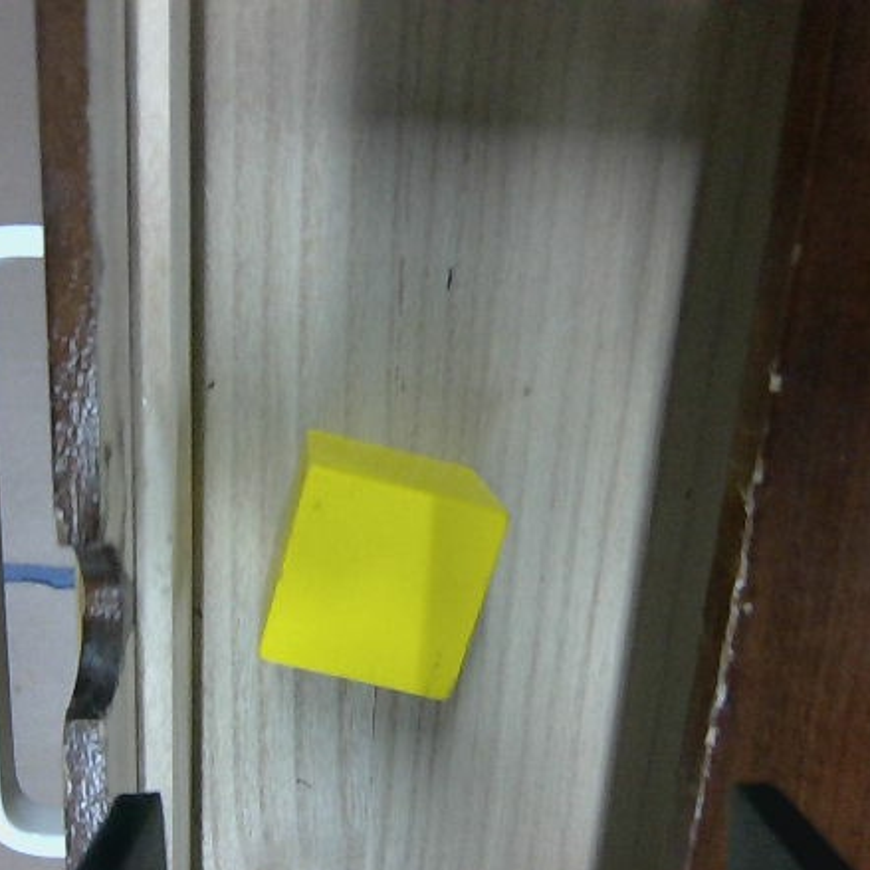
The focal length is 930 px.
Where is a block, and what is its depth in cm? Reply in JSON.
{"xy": [395, 534], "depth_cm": 21.9}
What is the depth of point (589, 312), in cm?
25.4
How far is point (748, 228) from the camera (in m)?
0.250
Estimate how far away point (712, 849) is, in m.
0.204
